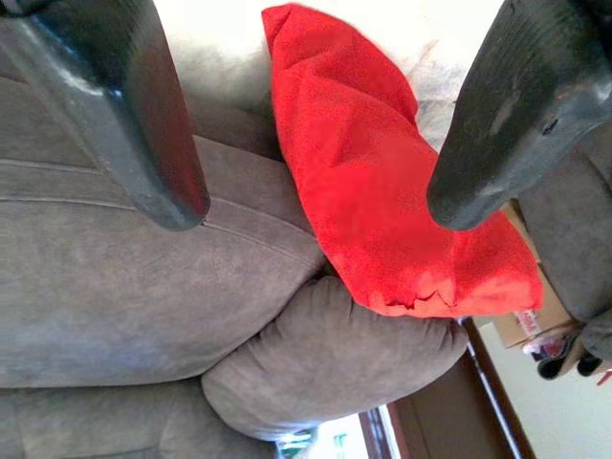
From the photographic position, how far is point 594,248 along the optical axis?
0.872 metres

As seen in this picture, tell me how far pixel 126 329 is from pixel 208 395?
0.391 meters

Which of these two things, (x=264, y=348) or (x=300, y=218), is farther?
(x=264, y=348)

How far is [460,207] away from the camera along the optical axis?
0.089 meters

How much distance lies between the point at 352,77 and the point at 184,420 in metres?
0.761

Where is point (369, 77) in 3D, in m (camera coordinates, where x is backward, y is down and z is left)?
(-0.652, -0.262, -0.106)

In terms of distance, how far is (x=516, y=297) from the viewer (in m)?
0.534

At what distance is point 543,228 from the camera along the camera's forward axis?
965mm

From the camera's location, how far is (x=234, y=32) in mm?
662

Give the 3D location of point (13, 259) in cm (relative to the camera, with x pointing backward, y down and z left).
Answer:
(-39.2, 3.2, 30.9)

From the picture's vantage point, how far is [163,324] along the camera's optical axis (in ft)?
1.722

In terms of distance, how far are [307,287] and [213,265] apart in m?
0.142

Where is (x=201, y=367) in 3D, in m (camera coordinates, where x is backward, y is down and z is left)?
(-0.759, 0.280, 0.216)

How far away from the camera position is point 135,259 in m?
0.440

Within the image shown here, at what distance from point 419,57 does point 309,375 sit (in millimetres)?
645

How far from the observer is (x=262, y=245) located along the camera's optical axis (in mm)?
507

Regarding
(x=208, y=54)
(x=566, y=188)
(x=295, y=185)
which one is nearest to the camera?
(x=295, y=185)

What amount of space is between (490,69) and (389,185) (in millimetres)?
391

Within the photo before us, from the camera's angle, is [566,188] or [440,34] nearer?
[440,34]

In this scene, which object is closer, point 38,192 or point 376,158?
point 38,192

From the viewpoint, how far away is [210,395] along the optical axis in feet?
2.707

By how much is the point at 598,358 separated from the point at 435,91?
782 millimetres

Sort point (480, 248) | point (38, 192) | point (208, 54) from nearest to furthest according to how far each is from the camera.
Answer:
point (38, 192) < point (480, 248) < point (208, 54)
